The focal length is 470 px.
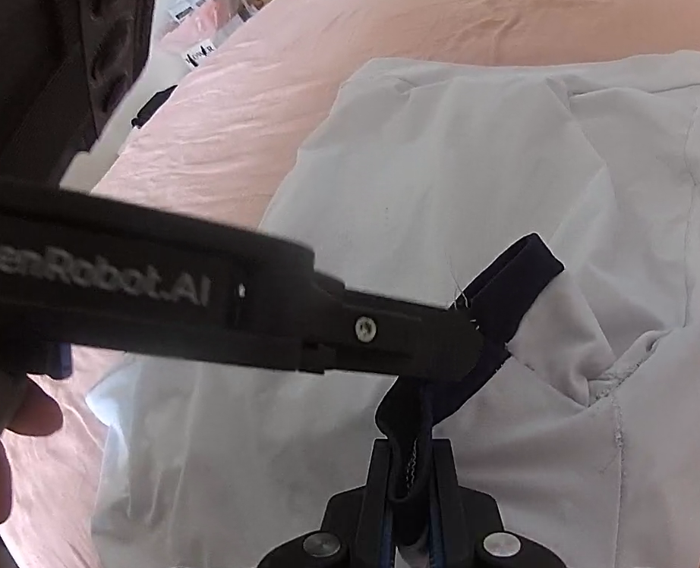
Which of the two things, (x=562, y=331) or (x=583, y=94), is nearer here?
(x=562, y=331)

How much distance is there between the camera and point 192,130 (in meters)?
0.658

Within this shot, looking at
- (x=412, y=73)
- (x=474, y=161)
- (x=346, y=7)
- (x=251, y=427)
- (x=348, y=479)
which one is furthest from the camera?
(x=346, y=7)

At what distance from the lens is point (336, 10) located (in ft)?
2.343

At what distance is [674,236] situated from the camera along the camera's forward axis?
0.636 ft

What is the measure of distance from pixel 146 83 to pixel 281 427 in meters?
2.160

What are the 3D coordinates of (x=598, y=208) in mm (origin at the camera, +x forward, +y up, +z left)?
(221, 43, -132)

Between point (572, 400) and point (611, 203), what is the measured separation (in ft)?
0.409

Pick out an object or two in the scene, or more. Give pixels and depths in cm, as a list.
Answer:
- white shirt [492, 168]: 27.9 cm

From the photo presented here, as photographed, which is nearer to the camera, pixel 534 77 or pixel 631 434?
pixel 631 434

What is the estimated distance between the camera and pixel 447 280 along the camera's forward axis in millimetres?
248

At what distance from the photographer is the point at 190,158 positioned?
23.10 inches

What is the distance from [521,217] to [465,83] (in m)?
0.158

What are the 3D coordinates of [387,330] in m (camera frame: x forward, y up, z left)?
(0.105, -0.011, -0.009)

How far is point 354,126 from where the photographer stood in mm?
398

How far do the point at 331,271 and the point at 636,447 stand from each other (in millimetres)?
213

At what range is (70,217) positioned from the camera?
4.9 centimetres

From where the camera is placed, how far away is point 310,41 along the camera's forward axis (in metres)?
0.658
